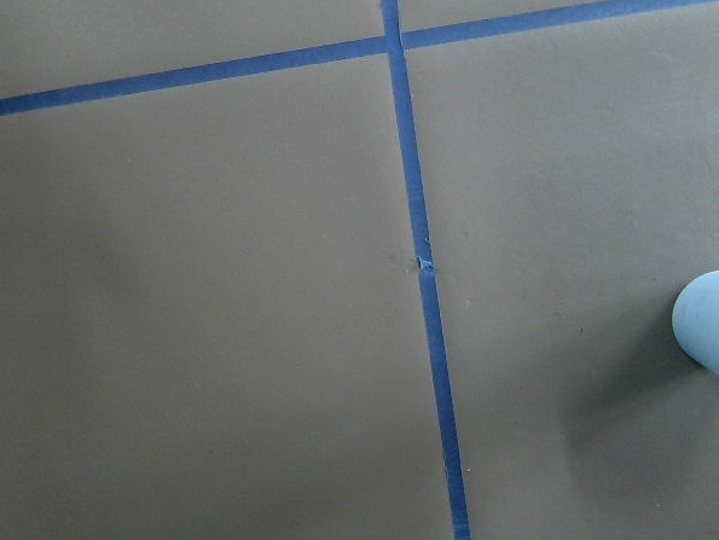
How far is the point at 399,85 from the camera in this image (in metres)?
0.340

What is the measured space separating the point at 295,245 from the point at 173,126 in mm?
104

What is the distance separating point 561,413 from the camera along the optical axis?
348mm

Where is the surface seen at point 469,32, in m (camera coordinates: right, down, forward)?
(0.065, -0.141, 0.337)

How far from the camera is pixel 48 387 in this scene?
356mm

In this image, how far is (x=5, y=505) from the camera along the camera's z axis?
36.1 centimetres

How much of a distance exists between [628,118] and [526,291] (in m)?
0.119

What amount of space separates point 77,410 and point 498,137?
0.314 m

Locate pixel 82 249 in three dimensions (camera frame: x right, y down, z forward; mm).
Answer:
(-173, -13, 351)

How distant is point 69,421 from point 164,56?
0.237 metres

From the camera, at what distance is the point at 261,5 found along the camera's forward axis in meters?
0.339

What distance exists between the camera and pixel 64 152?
1.141 ft

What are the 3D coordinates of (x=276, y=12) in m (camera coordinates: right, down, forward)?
(-0.050, -0.155, 0.339)

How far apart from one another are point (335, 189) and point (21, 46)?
0.213m

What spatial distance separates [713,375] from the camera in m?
0.344

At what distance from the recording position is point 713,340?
289 millimetres

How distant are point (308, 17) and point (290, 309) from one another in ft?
0.581

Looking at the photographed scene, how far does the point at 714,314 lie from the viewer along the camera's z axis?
29.1cm
